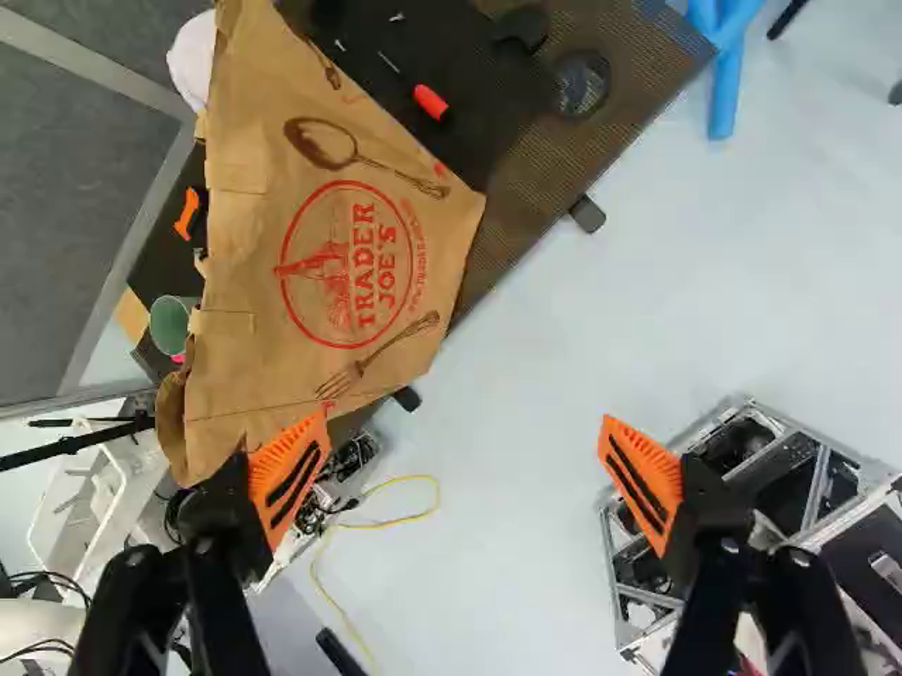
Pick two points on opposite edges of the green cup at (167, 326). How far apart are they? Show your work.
Physical size ~ 8.6 cm
Endpoints: (161, 350), (177, 296)
Apparent size = sqrt((177 - 161)**2 + (350 - 296)**2) = 56 px
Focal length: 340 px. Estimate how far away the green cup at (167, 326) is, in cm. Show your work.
Depth = focal length * physical size / apparent size = 340 * 8.6 / 56 = 52.2 cm
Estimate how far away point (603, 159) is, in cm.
45.7
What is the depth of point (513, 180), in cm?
49.3
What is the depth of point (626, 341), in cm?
106.8
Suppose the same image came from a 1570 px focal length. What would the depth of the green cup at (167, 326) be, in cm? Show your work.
Depth = focal length * physical size / apparent size = 1570 * 8.6 / 56 = 241.1 cm
